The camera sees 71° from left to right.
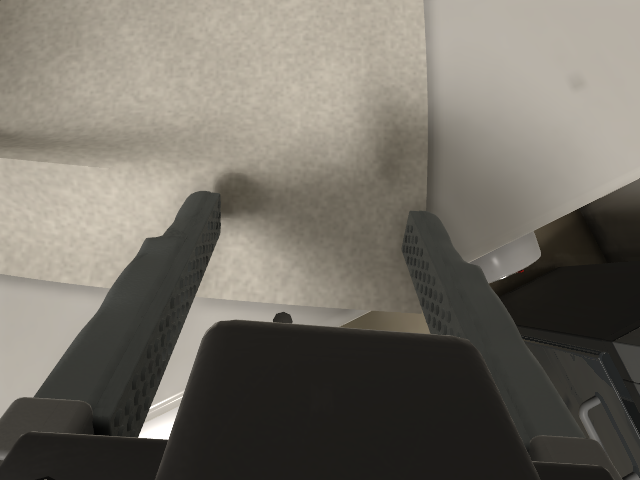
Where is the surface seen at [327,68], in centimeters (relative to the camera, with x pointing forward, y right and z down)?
(20.1, 0.3, -7.6)

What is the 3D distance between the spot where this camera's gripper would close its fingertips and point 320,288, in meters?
0.035

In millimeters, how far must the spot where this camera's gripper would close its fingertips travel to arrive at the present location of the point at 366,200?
36

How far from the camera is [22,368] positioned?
0.606 ft

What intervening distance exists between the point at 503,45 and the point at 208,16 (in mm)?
137

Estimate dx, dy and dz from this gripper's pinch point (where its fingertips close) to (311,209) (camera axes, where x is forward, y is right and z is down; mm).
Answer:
(23, -1, -6)

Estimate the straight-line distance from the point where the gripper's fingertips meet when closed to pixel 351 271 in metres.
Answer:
0.035

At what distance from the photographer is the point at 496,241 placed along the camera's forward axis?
0.204 m

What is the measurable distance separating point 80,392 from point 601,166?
0.226 metres

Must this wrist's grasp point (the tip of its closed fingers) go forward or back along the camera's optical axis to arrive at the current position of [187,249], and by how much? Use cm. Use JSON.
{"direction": "back", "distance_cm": 4.3}

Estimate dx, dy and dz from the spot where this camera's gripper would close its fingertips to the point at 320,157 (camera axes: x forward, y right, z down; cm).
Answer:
(2.6, 0.2, -2.9)

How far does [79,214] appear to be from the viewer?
0.591 feet

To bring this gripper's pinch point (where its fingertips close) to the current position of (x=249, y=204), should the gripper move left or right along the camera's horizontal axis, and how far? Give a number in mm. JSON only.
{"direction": "left", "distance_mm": 27}

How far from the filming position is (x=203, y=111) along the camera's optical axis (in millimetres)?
195

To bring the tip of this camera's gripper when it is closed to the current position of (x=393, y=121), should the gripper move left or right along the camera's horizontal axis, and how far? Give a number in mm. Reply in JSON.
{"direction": "right", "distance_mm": 35}

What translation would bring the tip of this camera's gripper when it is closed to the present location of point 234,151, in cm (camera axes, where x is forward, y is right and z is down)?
(2.1, -3.4, -3.0)

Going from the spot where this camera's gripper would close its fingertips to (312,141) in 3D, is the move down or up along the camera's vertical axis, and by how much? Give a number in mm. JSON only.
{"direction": "up", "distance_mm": 36}

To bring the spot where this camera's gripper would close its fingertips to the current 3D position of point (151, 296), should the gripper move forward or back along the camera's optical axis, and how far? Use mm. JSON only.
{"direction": "back", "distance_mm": 65}

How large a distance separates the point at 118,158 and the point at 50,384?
0.383 feet

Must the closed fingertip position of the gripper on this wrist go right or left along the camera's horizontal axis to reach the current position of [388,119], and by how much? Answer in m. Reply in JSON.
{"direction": "right", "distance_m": 0.033}
